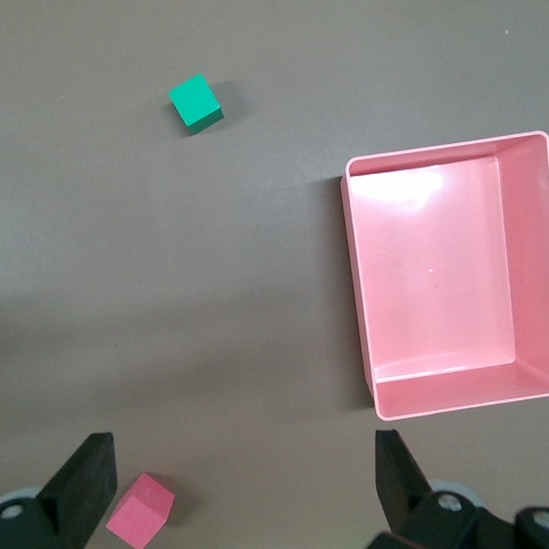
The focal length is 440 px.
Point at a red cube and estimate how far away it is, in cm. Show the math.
Pixel: (140, 511)
Edges: (122, 496), (162, 527)
Apparent size = sqrt((162 - 122)**2 + (527 - 496)**2) = 51 px
Real size ~ 6.9 cm
Distance = focal length * real size / apparent size = 440 * 6.9 / 51 = 59.5 cm
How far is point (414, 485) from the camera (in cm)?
11.4
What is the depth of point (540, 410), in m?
0.648
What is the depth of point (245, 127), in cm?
59.7
